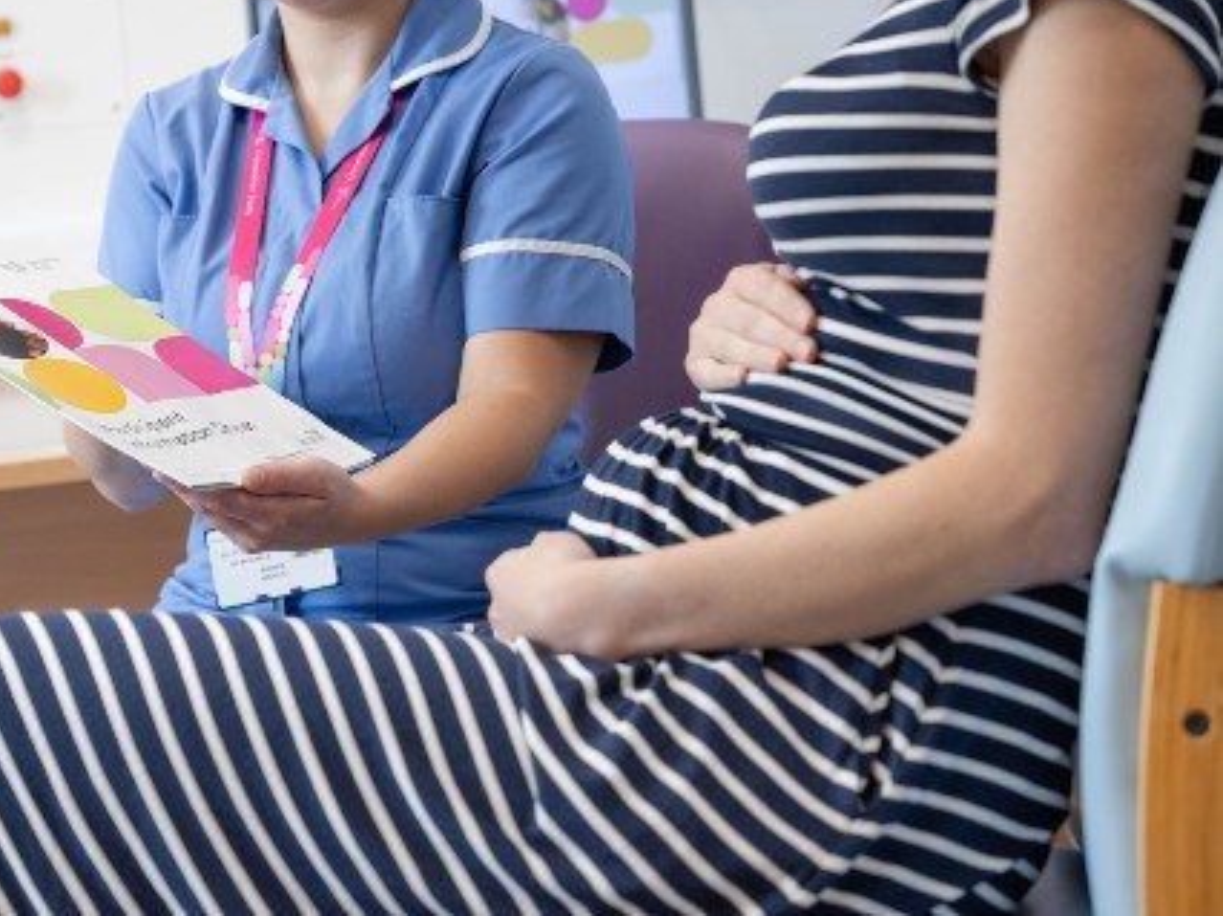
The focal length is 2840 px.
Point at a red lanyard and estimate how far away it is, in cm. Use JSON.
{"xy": [302, 262], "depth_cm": 177.3}
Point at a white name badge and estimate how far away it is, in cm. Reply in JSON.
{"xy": [265, 572], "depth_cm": 177.6}
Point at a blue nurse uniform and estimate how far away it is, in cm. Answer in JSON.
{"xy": [394, 262], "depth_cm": 176.2}
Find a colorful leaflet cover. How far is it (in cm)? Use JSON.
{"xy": [96, 357], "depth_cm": 154.8}
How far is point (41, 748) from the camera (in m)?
1.325
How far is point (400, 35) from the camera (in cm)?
181.7
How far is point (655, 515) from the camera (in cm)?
141.7
